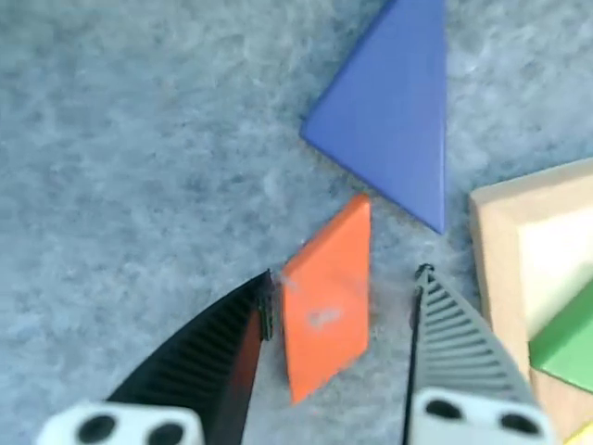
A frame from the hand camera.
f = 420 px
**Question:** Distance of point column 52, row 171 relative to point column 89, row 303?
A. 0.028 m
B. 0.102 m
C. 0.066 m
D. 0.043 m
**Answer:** D

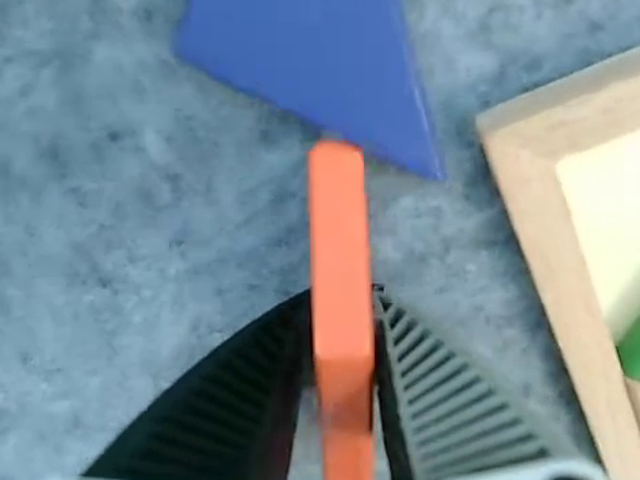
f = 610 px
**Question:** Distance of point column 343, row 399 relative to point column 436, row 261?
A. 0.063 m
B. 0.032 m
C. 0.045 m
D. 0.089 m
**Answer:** B

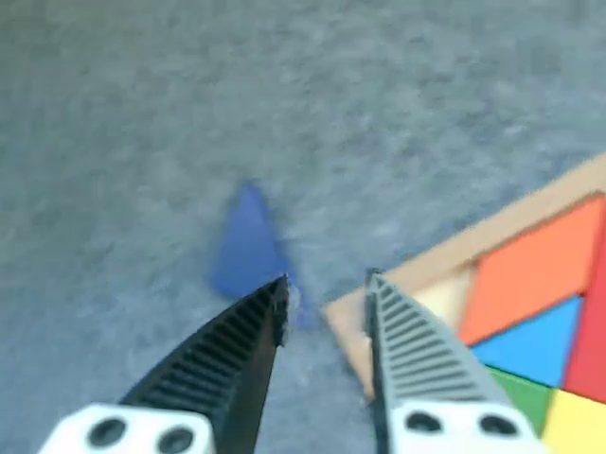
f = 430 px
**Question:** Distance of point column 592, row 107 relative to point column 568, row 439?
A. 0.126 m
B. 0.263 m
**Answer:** A

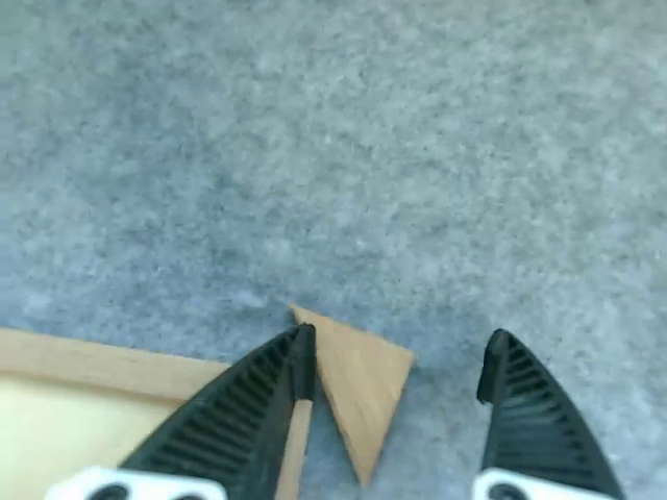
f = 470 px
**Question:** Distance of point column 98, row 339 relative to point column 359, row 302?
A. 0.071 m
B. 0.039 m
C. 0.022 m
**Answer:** A

